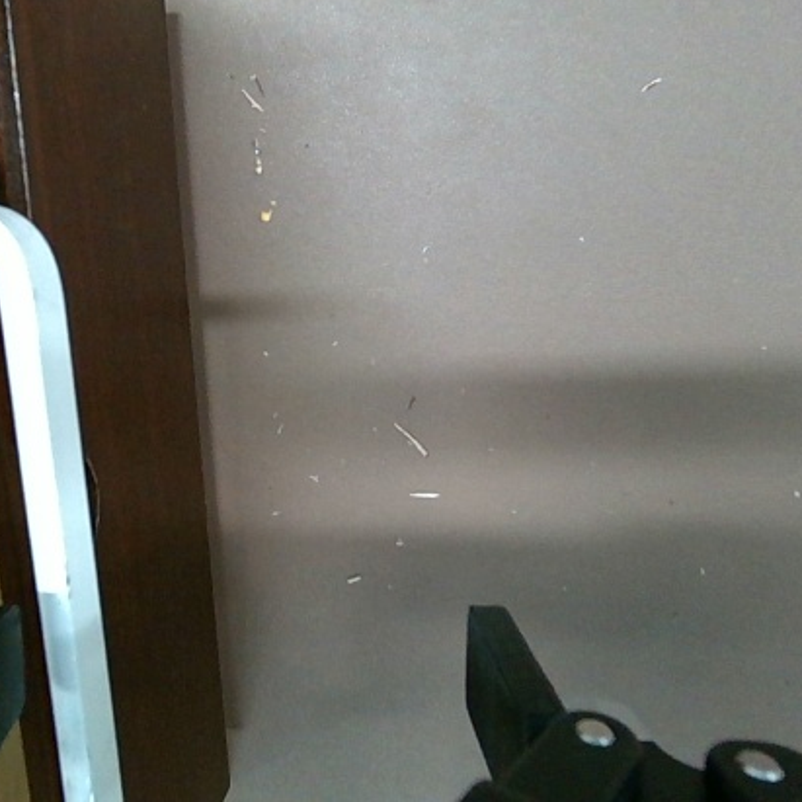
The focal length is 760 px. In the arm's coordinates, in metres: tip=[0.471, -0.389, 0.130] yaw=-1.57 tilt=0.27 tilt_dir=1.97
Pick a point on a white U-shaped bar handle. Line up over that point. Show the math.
White U-shaped bar handle: at (14, 246)
Going straight down, the gripper lands at: (354, 432)
Gap right in the image: about -0.038 m
Gap up in the image: about 0.084 m
Image right, in the arm's axes = (cos(yaw), sin(yaw)) = (cos(-1.57), sin(-1.57)) = (0.001, -1.000)
Image up, in the arm's axes = (-sin(yaw), cos(yaw)) = (1.000, 0.001)
Move = gap right * image right + gap up * image up = -0.038 * (0.001, -1.000) + 0.084 * (1.000, 0.001) = (0.084, 0.038) m
Target = tip + move = (0.471, -0.389) + (0.084, 0.038) = (0.555, -0.351) m
Distance to move = sqrt(0.084^2 + 0.038^2) = 0.092 m
Lined up before moving (within 0.02 m)? 0.092 >= 0.02, so no
